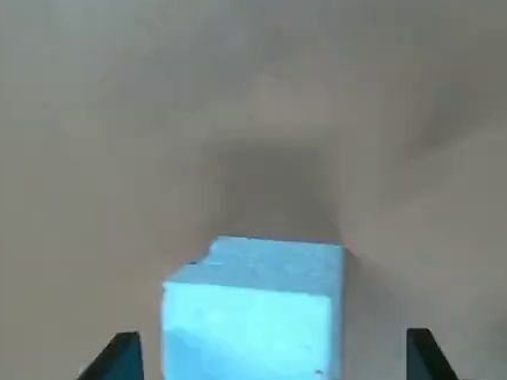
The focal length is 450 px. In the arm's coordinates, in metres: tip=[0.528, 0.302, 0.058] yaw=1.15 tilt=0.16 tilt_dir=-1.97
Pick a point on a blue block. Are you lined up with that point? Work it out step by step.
Blue block: at (251, 313)
Going straight down, the gripper lands at: (278, 334)
Offset right in the image ≈ -0.008 m
Offset up in the image ≈ 0.011 m
Image right, in the arm's axes = (cos(yaw), sin(yaw)) = (cos(1.15), sin(1.15)) = (0.408, 0.913)
Image up, in the arm's axes = (-sin(yaw), cos(yaw)) = (-0.913, 0.408)
Move = offset right × image right + offset up × image up = -0.008 × (0.408, 0.913) + 0.011 × (-0.913, 0.408) = (-0.013, -0.003) m
Goal = tip + move = (0.528, 0.302) + (-0.013, -0.003) = (0.515, 0.299) m
Distance to move = √((-0.013)² + (-0.003)²) = 0.013 m
Lined up (within 0.02 m)? 0.013 < 0.02, so yes
